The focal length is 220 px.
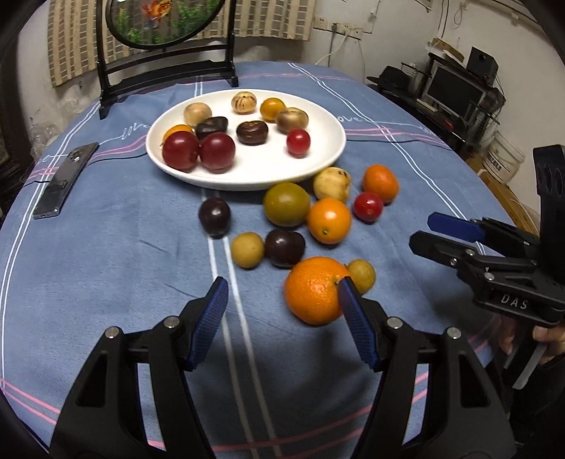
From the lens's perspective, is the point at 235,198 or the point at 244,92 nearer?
the point at 235,198

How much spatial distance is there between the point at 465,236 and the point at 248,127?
265mm

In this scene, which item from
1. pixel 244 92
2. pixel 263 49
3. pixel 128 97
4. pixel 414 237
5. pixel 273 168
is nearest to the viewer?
pixel 414 237

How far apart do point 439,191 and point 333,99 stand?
0.976ft

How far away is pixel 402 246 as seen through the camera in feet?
0.629

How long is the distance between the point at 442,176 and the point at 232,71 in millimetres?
513

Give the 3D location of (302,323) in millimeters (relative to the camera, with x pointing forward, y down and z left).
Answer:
(140, 69, -14)

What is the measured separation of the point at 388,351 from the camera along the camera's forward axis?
0.204 ft

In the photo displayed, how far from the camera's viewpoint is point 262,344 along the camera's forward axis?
12.7 cm

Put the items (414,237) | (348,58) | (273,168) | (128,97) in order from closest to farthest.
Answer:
(414,237), (273,168), (128,97), (348,58)

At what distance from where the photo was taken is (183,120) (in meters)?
0.271

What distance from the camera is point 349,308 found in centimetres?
9.8

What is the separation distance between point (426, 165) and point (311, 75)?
0.421 m

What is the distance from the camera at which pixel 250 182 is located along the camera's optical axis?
17.5cm

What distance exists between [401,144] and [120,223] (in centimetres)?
42.7

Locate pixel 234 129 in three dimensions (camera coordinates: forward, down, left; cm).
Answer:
(28.1, -13.3, 6.7)

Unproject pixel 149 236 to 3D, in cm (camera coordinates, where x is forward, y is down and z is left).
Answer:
(16.6, 1.1, 11.8)

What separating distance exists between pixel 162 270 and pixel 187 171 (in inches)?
4.51

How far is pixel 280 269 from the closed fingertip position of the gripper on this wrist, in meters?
0.035

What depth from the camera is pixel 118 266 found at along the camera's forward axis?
14.5 cm

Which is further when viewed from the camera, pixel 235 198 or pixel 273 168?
pixel 273 168

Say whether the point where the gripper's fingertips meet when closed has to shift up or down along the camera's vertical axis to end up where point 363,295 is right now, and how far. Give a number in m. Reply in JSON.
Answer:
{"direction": "down", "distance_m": 0.022}

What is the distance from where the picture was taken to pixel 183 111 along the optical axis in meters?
0.265

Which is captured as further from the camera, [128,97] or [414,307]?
[128,97]

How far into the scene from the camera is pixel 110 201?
0.185m

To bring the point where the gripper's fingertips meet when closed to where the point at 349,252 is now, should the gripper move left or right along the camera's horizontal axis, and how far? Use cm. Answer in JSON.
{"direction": "right", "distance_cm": 5.9}

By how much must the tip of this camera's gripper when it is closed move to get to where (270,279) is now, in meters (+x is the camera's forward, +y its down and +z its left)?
(0.029, 0.007, 0.008)
